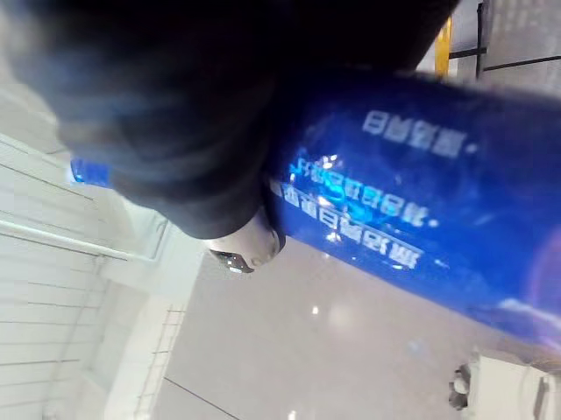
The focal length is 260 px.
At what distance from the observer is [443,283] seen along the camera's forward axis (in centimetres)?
6.1

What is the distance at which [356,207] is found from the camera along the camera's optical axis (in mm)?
65

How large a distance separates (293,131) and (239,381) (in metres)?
1.02

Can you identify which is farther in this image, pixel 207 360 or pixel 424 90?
pixel 207 360

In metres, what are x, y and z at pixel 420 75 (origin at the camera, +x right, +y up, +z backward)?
(0.036, 0.035, -0.064)

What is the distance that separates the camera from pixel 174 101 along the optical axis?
4.7cm

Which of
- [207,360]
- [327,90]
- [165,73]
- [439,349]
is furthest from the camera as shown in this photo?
[207,360]

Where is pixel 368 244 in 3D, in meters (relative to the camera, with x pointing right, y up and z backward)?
(0.024, -0.006, -0.067)

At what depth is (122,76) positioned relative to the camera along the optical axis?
0.140 feet

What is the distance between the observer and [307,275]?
2.893 feet

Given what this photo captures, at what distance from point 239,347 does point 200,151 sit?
3.211 ft

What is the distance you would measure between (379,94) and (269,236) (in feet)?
0.17

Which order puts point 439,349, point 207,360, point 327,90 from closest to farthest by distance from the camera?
point 327,90
point 439,349
point 207,360

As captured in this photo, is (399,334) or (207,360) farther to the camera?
(207,360)

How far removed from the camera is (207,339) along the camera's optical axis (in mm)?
955

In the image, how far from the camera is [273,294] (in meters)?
0.91

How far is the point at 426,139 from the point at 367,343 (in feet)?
2.91

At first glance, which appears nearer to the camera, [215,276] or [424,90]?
[424,90]

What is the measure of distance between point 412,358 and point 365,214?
903mm

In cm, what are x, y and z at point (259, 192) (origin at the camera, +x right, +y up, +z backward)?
(-0.4, 0.8, -7.8)

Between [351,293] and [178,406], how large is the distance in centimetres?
74.4

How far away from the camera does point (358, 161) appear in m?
0.06

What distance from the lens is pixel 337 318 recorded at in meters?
0.84
